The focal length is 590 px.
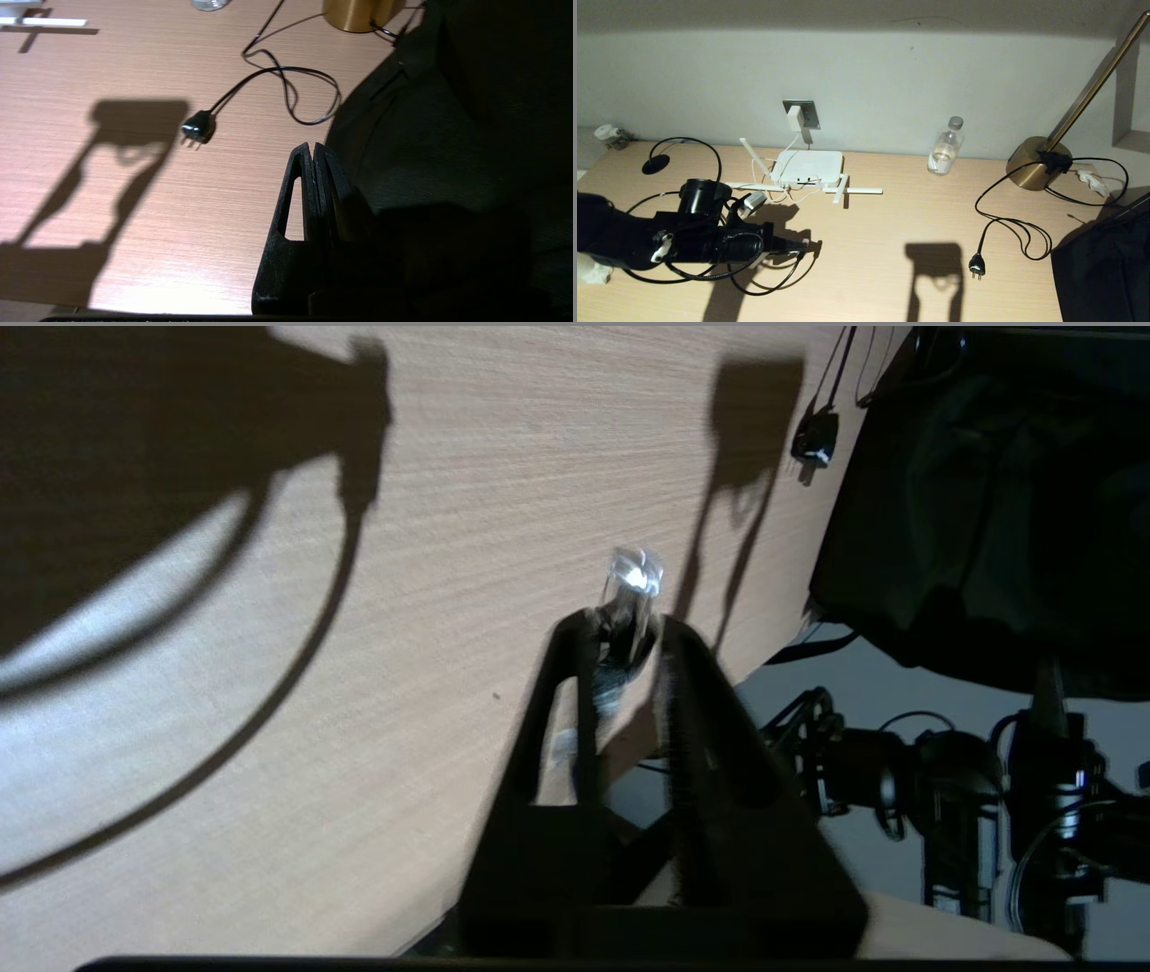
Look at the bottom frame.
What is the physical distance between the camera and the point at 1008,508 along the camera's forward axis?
0.534m

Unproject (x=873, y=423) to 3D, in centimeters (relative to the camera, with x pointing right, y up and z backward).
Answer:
(28.7, 22.8, -56.3)

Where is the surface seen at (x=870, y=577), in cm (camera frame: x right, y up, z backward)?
(29.8, 8.2, -59.3)

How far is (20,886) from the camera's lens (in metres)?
0.147

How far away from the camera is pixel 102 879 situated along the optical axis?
6.38 inches

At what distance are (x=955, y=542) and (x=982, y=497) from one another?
0.146 feet

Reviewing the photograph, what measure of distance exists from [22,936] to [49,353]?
0.472 feet

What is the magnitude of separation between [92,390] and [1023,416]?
65.9cm

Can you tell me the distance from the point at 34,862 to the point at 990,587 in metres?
0.681

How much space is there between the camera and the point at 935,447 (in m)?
0.546

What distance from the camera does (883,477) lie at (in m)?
0.566

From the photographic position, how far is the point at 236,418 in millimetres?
148

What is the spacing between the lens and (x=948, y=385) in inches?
21.10

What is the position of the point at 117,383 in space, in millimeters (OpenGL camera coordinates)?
(-102, 61, -127)

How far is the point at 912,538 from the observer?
0.568 m

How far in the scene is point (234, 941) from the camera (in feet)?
0.684
